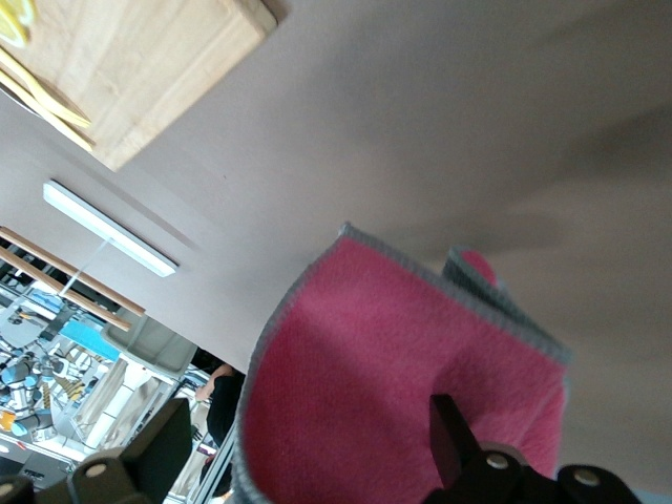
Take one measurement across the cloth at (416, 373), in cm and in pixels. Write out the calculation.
Physical size ≈ 12.2 cm
Opposite edges: (251, 361), (564, 384)
Size in pixels = √((564 − 251)² + (384 − 361)²) = 314 px
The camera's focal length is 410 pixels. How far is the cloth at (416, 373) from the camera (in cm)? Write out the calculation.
Depth = focal length × physical size ÷ size in pixels = 410 × 12.2 ÷ 314 = 15.9 cm
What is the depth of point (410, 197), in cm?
31.4
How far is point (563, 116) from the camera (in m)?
0.211
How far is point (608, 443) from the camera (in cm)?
56.2
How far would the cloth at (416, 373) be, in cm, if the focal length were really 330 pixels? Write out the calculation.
Depth = focal length × physical size ÷ size in pixels = 330 × 12.2 ÷ 314 = 12.8 cm
